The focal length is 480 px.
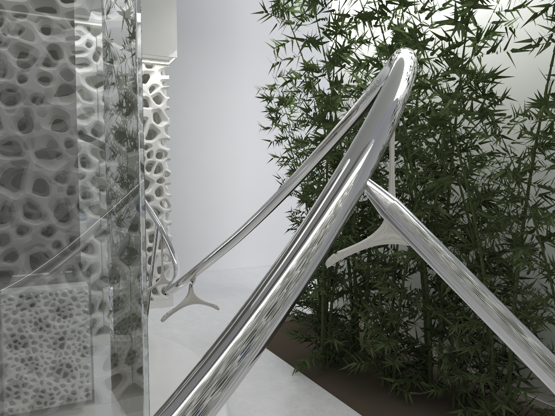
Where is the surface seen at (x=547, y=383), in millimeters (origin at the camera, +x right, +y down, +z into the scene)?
(382, 249, 681)

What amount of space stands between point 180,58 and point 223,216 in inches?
115

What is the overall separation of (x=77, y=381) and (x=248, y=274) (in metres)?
7.03

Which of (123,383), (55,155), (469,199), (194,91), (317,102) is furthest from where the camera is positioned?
(194,91)

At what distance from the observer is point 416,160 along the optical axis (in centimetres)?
374

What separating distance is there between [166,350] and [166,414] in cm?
382

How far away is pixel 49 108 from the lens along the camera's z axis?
136 cm

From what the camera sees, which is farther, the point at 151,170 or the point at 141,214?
the point at 151,170

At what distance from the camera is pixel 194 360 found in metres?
3.92

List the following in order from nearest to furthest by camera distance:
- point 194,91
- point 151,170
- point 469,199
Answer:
point 469,199, point 151,170, point 194,91

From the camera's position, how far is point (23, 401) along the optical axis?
136 centimetres

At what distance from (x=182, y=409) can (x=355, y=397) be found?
339cm

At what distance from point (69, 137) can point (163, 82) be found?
16.9ft

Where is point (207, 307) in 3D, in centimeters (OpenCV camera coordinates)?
(-90, 128, 621)

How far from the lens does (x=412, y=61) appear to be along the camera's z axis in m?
1.07

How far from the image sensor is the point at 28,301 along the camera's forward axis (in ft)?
4.45

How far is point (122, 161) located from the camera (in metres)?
1.45

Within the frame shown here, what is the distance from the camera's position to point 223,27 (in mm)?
8806

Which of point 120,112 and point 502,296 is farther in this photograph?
point 502,296

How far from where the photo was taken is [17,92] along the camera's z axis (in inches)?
52.0

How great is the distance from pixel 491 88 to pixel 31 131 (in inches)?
117

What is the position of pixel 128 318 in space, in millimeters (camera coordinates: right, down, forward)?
(-460, 340, 1480)
